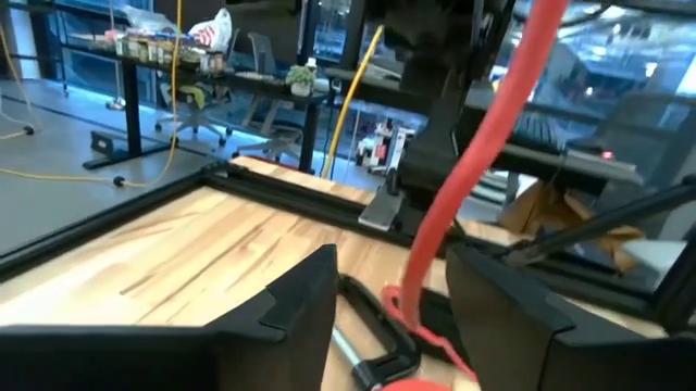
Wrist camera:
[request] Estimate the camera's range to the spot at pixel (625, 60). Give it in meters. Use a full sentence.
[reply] Relative to the camera, the spot at pixel (625, 60) sits at a depth of 2.79 metres.
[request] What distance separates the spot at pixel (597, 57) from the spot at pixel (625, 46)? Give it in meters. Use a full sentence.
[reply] The segment joining the spot at pixel (597, 57) and the spot at pixel (625, 46) has a length of 0.20 metres.
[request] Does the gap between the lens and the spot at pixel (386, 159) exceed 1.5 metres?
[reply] yes
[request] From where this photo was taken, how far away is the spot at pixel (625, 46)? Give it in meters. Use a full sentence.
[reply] The camera's distance to the spot at pixel (625, 46) comes out to 2.77 metres.
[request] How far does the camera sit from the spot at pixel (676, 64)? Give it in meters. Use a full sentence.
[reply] The spot at pixel (676, 64) sits 2.72 metres from the camera.
